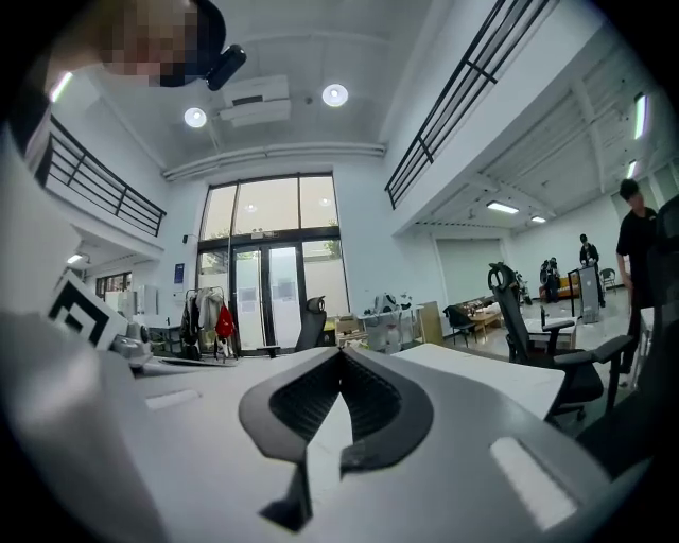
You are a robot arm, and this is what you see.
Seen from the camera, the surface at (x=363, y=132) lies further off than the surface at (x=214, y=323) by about 0.86 meters.
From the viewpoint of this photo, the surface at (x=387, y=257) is 3.33 meters away.
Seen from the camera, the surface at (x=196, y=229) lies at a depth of 3.05 meters.
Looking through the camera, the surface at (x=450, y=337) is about 2.96 meters away.
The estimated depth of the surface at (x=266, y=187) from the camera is 3.67 meters.
